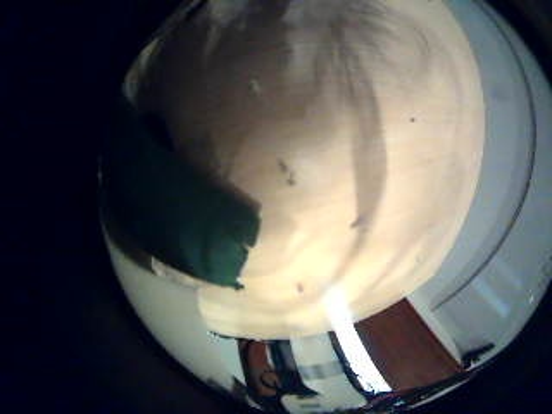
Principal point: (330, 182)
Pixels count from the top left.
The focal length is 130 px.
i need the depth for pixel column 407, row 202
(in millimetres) 70 mm
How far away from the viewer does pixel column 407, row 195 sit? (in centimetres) 6.8 cm
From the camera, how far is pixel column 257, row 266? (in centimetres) 5.5 cm
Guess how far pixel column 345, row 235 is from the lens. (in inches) 2.5 in
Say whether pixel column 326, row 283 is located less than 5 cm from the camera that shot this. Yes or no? no
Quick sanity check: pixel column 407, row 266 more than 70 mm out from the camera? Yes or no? yes
